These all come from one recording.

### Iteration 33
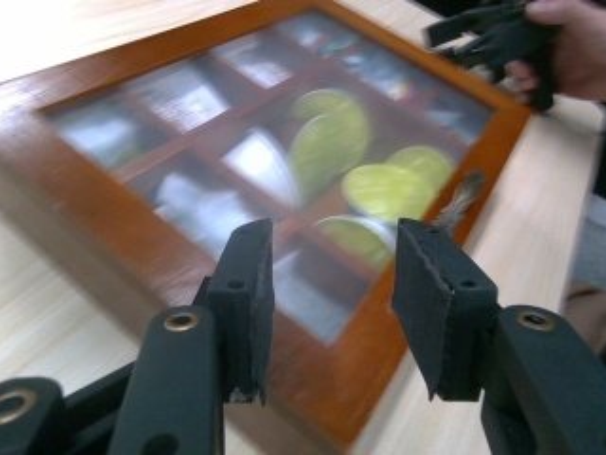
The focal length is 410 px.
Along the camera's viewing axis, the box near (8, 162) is 15.1 centimeters out.
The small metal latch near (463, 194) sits 20.7 centimeters from the camera.
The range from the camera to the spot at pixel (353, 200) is 20.3 centimeters.

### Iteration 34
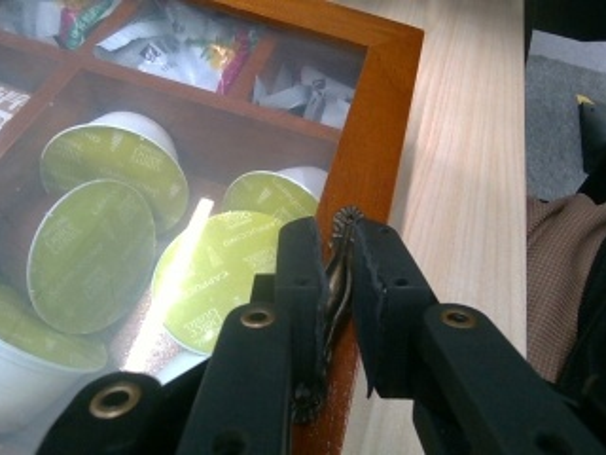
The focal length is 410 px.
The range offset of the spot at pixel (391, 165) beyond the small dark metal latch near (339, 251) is 2.9 centimeters.
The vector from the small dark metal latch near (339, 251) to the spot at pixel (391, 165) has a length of 4.5 centimeters.
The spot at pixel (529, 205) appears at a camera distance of 29.0 centimeters.

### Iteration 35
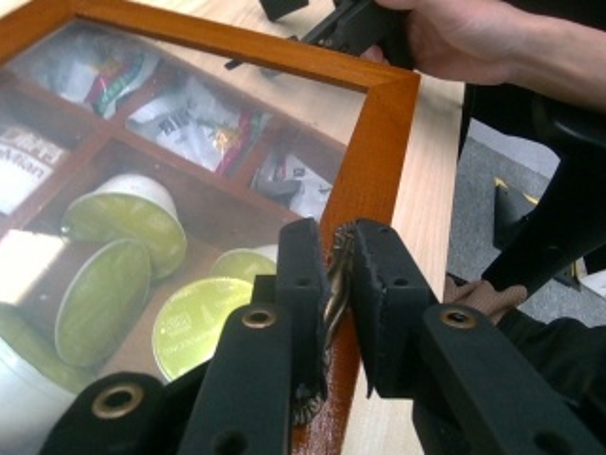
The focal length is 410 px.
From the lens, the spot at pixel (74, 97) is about 19.6 centimeters away.
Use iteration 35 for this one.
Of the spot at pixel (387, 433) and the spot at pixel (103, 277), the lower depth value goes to the spot at pixel (103, 277).

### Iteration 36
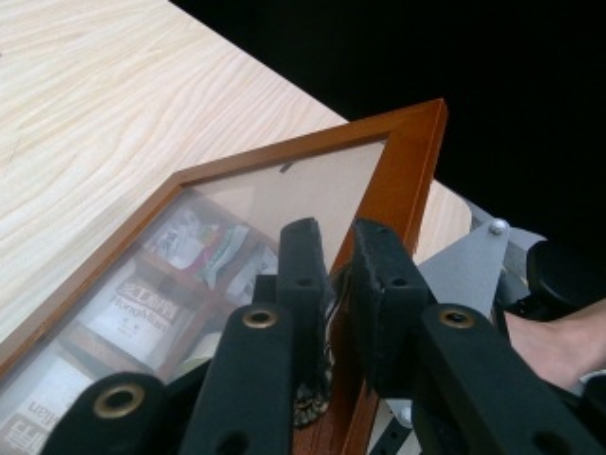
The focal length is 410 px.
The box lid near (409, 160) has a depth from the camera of 18.0 centimeters.
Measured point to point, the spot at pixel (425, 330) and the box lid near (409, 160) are 12.1 centimeters apart.
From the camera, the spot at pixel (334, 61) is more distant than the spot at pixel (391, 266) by 65.9 centimeters.
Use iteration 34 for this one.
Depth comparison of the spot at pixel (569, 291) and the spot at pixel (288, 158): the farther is the spot at pixel (569, 291).
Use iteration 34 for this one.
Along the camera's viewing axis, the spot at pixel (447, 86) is 27.0 centimeters out.
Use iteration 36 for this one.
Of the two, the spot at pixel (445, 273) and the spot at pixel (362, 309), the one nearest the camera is the spot at pixel (362, 309).
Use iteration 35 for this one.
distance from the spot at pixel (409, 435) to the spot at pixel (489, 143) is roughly 178.4 centimeters
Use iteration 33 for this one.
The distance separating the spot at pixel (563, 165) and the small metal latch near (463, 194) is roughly 25.0 centimeters.
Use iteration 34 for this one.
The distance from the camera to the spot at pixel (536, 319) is 25.9 centimeters.
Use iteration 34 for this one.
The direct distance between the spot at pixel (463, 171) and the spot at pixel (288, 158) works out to 12.2 centimeters.
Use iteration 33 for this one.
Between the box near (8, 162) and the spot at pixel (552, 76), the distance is 45.1 centimeters.
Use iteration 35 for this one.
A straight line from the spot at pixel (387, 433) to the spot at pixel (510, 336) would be 18.3 centimeters long.
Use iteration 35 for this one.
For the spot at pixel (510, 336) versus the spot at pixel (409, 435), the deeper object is the spot at pixel (510, 336).
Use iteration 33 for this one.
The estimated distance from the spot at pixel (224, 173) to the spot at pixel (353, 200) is 6.3 centimeters.
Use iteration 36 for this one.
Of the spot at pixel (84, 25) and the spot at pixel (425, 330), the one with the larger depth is the spot at pixel (84, 25).
